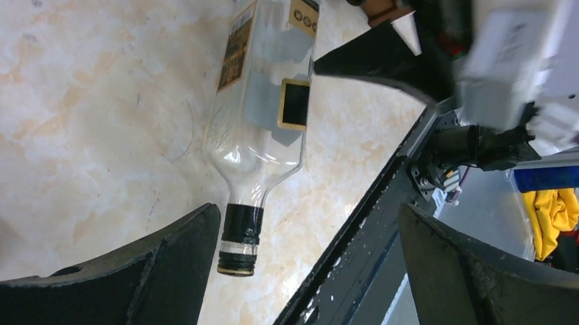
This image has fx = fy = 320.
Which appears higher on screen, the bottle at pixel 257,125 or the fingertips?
The bottle at pixel 257,125.
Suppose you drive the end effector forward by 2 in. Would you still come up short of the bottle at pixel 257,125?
Yes.
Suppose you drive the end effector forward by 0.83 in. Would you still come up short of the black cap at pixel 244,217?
Yes.
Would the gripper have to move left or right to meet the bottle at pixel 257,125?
Left.
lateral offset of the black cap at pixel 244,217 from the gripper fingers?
Left: 4.8 cm.
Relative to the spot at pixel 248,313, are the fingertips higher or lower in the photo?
Higher.
